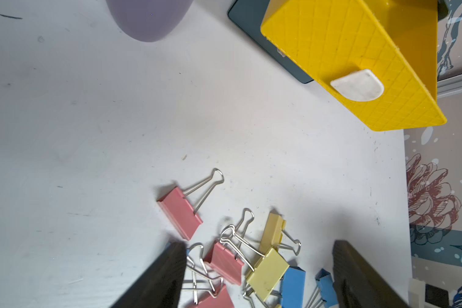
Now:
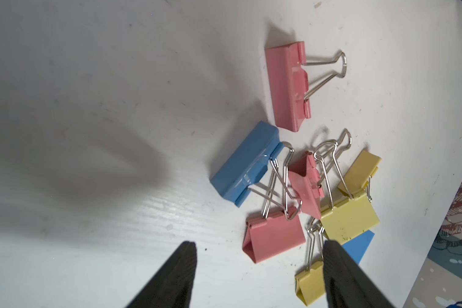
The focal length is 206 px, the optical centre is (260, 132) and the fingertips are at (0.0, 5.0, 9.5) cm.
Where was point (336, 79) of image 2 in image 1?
[218, 185]
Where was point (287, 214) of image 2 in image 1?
[213, 293]
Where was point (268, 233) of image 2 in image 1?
out of view
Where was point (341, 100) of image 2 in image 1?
[230, 193]
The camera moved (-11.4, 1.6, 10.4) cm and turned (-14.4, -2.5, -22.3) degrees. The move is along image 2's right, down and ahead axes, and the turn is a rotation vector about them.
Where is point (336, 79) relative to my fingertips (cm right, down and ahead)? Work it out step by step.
Same point in image 1: (218, 185)
Lens distortion: small
Corrected for the turn = (218, 185) rotated by (14.4, 2.5, 22.3) degrees = (221, 116)
Parallax in x = 221 − 336 = -115 px
Pixels from centre = 221 − 260 = -39 px
Depth = (focal length × move right − pixels from centre × move ahead) / parallax = (206 × (-11.4) − (-39) × 10.4) / (-115) = (-2348.4 − (-405.6)) / (-115) = -1942.8 / (-115) = 16.9 cm
Right of the camera ≈ 6.3 cm
Down from the camera ≈ -4.1 cm
From the fingertips = (right, down, depth) − fingertips = (6.3, -4.1, 16.9) − (0.0, 5.0, 9.5) = (6.3, -9.1, 7.4) cm
Between the fingers? no
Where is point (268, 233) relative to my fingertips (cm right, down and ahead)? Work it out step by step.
Same point in image 1: out of view, so can't triangulate
Depth by eye ≈ 15.9 cm
Right of the camera ≈ 0.6 cm
Down from the camera ≈ 7.3 cm
From the fingertips = (right, down, depth) − fingertips = (0.6, 7.3, 15.9) − (0.0, 5.0, 9.5) = (0.6, 2.3, 6.4) cm
Between the fingers? no
